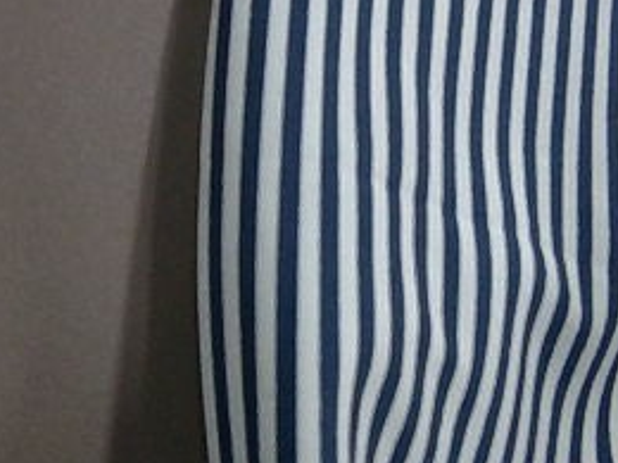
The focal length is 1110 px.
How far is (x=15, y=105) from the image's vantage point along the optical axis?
172 mm

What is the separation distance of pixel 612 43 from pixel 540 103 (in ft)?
0.07

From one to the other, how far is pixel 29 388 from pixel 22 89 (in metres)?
0.05

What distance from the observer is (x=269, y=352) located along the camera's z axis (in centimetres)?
16.4

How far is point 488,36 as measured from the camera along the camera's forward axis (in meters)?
0.20

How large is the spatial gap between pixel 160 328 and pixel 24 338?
2.1 centimetres

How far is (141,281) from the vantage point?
0.576 feet

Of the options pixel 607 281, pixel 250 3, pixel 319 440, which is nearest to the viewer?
pixel 319 440

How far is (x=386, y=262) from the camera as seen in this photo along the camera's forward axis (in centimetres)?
17.5

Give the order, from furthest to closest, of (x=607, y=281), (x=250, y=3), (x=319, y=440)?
(x=607, y=281) → (x=250, y=3) → (x=319, y=440)

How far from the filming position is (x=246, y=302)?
0.17 meters

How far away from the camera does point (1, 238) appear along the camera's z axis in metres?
0.17

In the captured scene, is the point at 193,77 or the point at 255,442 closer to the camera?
the point at 255,442

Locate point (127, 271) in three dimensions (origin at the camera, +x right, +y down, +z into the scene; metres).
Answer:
(-0.029, 0.006, 0.175)

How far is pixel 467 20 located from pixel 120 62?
6.4cm

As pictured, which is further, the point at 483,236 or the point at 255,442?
the point at 483,236

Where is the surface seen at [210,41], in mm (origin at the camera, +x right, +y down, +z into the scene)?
(-17, -32, 186)

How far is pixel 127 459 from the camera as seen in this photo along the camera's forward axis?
17.0 centimetres

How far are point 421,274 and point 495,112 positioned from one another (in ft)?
0.13

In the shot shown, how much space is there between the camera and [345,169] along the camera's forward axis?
0.18 m

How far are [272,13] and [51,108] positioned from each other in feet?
0.13

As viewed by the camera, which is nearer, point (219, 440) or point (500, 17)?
point (219, 440)

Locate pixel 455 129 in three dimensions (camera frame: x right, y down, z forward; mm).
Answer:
(25, -18, 193)
